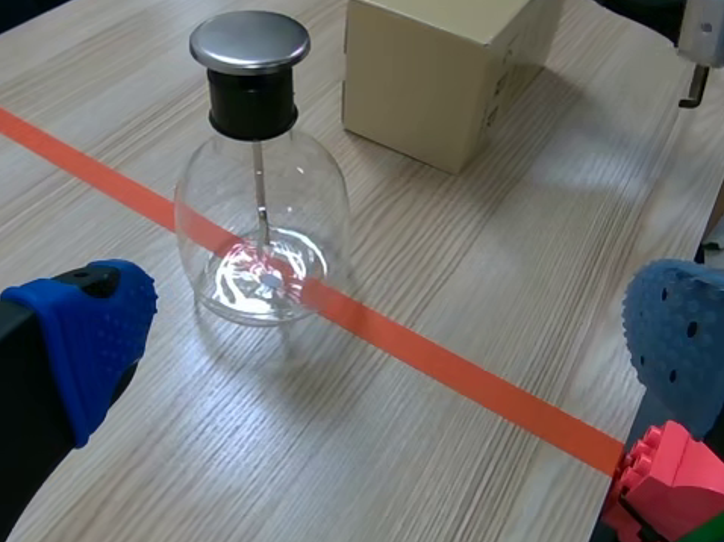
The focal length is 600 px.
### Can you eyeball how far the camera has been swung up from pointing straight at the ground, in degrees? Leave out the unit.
39

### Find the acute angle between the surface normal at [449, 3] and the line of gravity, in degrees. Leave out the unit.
3

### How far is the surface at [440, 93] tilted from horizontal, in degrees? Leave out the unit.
90

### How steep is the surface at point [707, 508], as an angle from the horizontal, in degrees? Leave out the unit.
85

